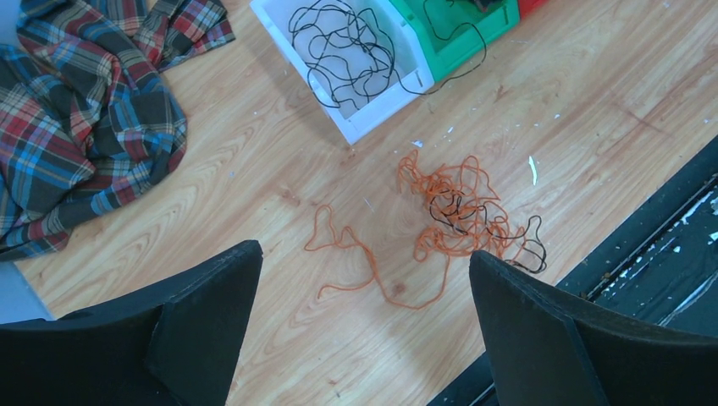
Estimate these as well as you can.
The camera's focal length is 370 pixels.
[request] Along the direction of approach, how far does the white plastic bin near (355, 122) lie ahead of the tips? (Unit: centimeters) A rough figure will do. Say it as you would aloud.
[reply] twenty-five centimetres
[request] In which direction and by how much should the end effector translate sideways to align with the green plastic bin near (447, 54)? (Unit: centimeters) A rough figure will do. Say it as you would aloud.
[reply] right by nine centimetres
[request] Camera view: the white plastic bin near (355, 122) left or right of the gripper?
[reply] left
